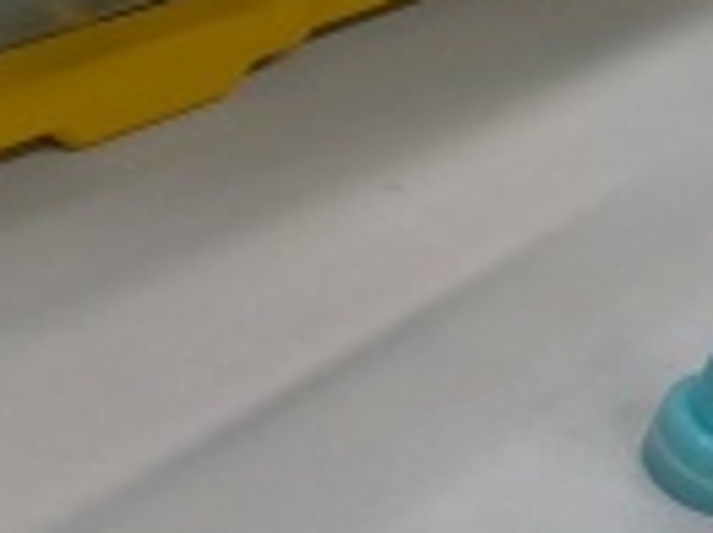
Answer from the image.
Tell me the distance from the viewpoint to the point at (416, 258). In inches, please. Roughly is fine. 11in.
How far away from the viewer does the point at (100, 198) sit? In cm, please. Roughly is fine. 27cm.
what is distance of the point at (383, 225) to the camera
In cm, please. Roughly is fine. 29cm.
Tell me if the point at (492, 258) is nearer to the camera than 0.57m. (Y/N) Y.
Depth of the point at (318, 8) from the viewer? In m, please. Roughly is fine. 0.33m.
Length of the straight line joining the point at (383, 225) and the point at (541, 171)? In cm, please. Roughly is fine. 5cm.
